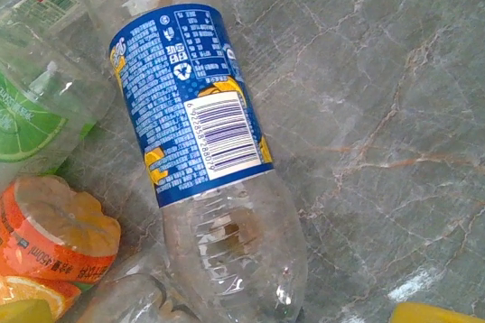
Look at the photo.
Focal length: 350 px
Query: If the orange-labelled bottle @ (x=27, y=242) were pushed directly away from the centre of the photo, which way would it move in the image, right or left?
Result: Left
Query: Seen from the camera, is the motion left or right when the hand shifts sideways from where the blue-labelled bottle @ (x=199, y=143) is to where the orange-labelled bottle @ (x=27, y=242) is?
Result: Left
